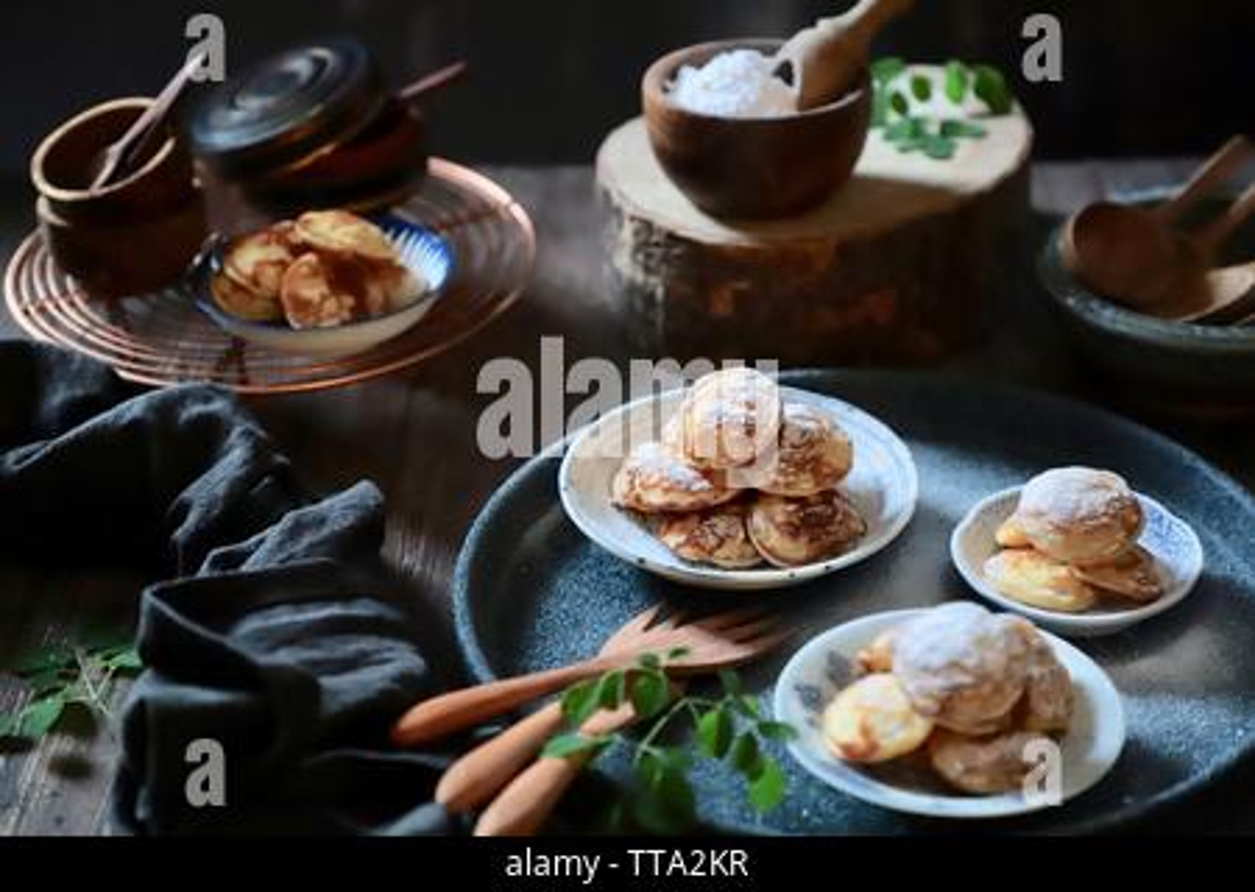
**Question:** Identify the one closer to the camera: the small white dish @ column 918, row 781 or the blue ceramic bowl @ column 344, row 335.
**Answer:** the small white dish

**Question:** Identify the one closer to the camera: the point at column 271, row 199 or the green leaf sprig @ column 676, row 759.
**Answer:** the green leaf sprig @ column 676, row 759

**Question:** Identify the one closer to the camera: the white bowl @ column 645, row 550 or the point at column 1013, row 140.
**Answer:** the white bowl @ column 645, row 550

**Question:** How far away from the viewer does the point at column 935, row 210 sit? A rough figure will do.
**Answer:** It's roughly 118 cm from the lens.

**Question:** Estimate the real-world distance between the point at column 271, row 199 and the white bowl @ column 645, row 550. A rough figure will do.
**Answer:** 29 cm

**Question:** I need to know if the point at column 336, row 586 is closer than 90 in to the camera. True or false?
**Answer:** True.

